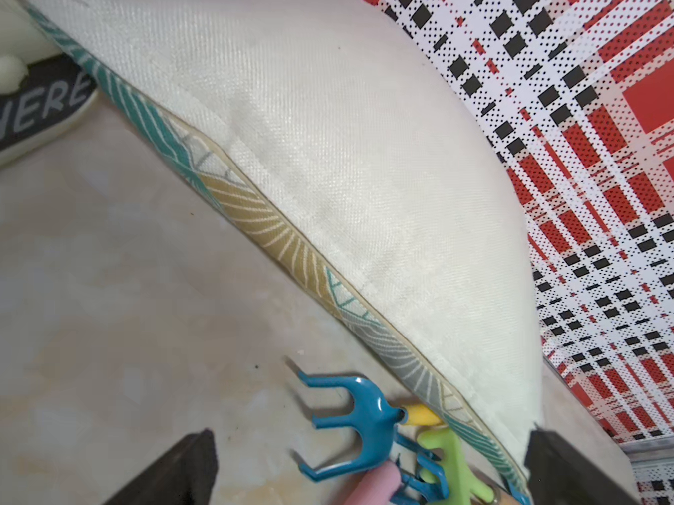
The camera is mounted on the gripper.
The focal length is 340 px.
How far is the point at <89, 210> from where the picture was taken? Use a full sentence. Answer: The depth of the point at <89, 210> is 24.8 cm.
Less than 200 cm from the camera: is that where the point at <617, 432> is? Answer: yes
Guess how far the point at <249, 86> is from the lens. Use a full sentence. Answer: The distance between the lens and the point at <249, 86> is 18.9 cm.
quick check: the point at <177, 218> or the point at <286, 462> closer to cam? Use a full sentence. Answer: Looking at the point at <177, 218> and the point at <286, 462>, the camera sits closer to the point at <286, 462>.
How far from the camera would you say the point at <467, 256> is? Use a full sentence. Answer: The camera is separated from the point at <467, 256> by 23.5 cm.
